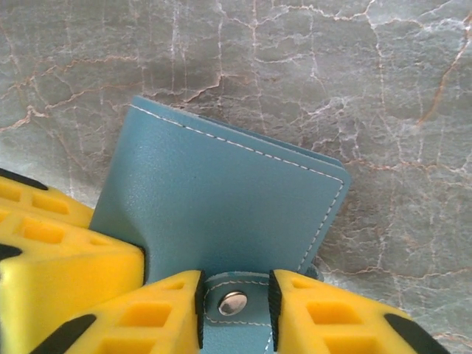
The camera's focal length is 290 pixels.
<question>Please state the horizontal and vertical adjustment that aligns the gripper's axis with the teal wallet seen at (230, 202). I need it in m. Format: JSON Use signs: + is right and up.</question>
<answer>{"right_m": -0.003, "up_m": 0.028}</answer>
